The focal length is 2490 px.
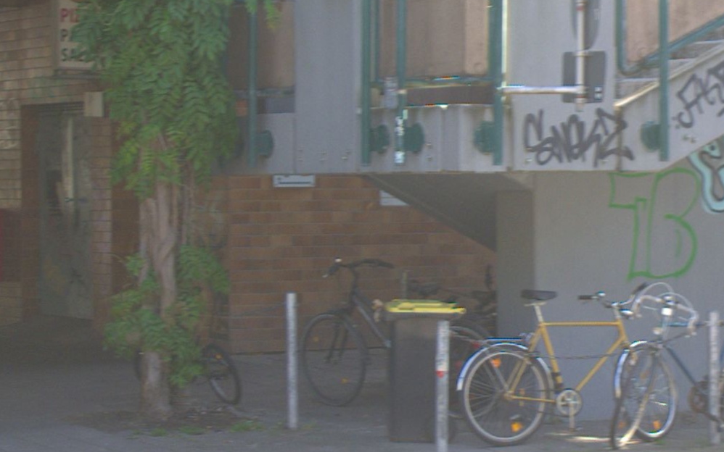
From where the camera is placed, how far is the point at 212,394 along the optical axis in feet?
57.7

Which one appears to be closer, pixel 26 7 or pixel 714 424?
pixel 714 424

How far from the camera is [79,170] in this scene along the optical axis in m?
25.1

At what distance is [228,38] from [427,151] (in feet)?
6.66

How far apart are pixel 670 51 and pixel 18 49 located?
36.4 feet

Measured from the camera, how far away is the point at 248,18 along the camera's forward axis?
1733cm

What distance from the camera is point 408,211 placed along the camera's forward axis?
22109 mm

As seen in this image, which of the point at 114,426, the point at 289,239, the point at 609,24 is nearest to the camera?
the point at 609,24

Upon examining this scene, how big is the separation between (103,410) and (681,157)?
4.82 m

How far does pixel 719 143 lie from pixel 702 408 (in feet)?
5.86

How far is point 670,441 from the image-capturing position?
54.4 feet

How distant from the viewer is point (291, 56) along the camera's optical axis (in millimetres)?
17642

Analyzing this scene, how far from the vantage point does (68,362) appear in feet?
71.4

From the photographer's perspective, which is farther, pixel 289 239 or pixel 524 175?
pixel 289 239

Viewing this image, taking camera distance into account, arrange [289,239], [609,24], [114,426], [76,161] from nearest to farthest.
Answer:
[609,24], [114,426], [289,239], [76,161]

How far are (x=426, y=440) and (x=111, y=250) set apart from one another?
8698mm

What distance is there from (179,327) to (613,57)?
145 inches

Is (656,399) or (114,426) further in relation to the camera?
(114,426)

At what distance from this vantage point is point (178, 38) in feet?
55.9

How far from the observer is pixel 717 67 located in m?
16.4

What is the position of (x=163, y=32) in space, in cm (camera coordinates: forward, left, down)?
(1715, 137, -132)

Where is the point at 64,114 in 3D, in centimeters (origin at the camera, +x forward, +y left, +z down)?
(2528, 301, -113)

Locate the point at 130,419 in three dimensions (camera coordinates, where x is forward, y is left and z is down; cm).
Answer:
(1789, 166, 138)
